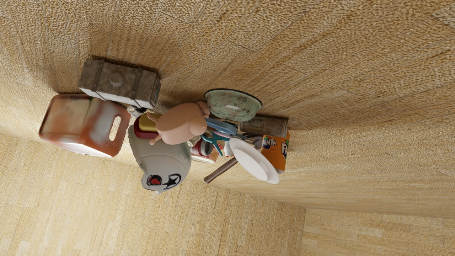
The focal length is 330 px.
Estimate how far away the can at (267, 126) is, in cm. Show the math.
Opposite edges: (240, 122), (287, 128)
Actual size across the line of sight ≈ 13.7 cm
Size in pixels = √((287 − 240)² + (128 − 122)²) = 47 px
Distance from the camera = focal length × actual size ÷ size in pixels = 330 × 13.7 ÷ 47 = 96.2 cm
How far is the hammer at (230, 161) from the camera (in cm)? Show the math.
Opposite edges: (204, 178), (262, 138)
Actual size across the line of sight ≈ 25.4 cm
Size in pixels = √((262 − 204)² + (178 − 138)²) = 70 px
Distance from the camera = focal length × actual size ÷ size in pixels = 330 × 25.4 ÷ 70 = 119.7 cm
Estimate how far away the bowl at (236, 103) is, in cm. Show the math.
Opposite edges: (204, 96), (262, 107)
Actual size across the line of sight ≈ 15.6 cm
Size in pixels = √((262 − 204)² + (107 − 96)²) = 59 px
Distance from the camera = focal length × actual size ÷ size in pixels = 330 × 15.6 ÷ 59 = 87.3 cm
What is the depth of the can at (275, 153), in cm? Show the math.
Opposite edges: (287, 132), (280, 173)
Actual size across the line of sight ≈ 12.6 cm
Size in pixels = √((287 − 280)² + (173 − 132)²) = 42 px
Distance from the camera = focal length × actual size ÷ size in pixels = 330 × 12.6 ÷ 42 = 99.0 cm
